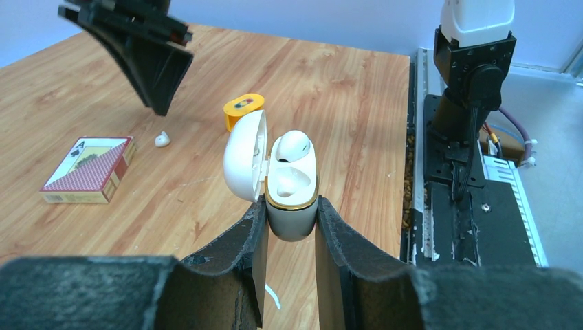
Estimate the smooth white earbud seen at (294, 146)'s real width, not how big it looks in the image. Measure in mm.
about 15 mm
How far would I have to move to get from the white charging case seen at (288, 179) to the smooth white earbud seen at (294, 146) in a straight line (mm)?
about 18 mm
